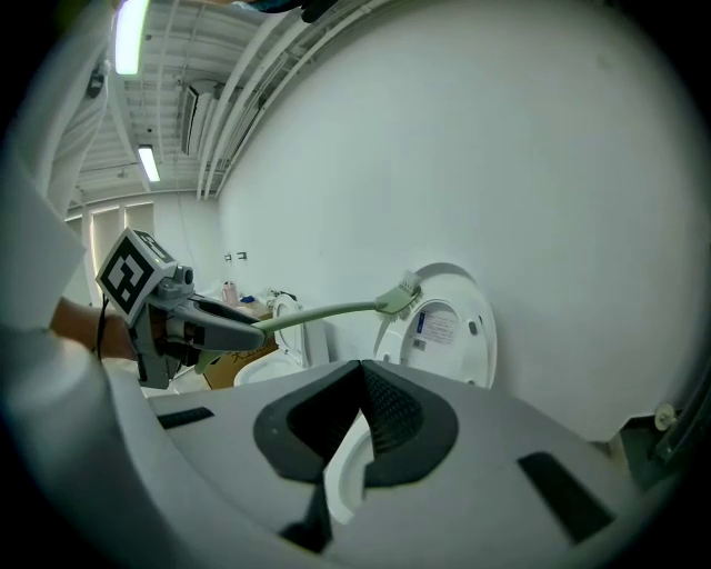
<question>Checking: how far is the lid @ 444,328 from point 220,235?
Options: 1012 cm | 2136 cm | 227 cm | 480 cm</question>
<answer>480 cm</answer>
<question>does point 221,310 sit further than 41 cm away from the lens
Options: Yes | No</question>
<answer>No</answer>
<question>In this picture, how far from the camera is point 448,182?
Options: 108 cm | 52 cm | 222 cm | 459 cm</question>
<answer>52 cm</answer>
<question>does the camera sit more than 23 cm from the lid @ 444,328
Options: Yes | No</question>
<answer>Yes</answer>
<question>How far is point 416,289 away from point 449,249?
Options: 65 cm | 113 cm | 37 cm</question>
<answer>37 cm</answer>
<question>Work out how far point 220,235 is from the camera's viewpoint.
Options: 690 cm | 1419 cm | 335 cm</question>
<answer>335 cm</answer>
